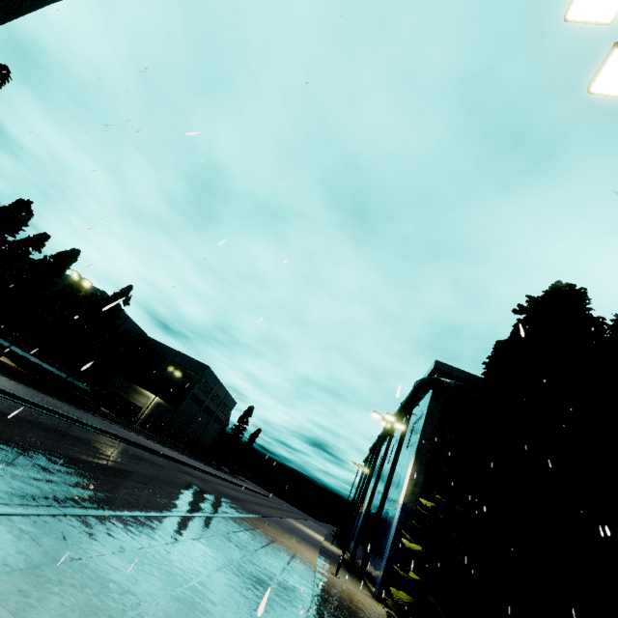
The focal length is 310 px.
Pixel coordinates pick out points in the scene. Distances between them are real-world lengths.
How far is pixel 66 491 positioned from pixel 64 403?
2124 centimetres

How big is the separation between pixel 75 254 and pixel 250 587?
50.7 m

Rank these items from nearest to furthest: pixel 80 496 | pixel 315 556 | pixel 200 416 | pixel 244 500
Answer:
1. pixel 80 496
2. pixel 315 556
3. pixel 244 500
4. pixel 200 416

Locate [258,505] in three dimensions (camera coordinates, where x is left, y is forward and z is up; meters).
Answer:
(6.21, 37.84, -24.07)

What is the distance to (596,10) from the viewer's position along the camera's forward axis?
4.65 m

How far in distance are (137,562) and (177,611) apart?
1.37m

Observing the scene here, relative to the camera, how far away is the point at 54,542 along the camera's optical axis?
4766 millimetres

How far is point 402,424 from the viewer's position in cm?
2245

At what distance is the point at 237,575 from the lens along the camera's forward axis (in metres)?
8.02

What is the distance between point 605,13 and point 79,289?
58409 mm

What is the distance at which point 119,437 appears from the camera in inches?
930

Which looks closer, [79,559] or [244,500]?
[79,559]

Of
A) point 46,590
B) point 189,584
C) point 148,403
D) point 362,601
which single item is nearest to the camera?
point 46,590

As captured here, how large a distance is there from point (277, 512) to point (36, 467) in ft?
149

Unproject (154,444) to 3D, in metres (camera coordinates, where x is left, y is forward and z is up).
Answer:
(17.23, 34.34, -15.08)

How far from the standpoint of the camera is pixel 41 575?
3.89 meters

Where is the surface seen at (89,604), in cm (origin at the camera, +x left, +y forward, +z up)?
(274, 385, -369)

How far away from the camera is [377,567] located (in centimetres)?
2247

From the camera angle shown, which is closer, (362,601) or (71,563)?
(71,563)

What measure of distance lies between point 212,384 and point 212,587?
6493cm

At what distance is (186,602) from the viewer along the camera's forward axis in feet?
17.2

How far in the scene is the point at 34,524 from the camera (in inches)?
194

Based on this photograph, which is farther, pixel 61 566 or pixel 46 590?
pixel 61 566
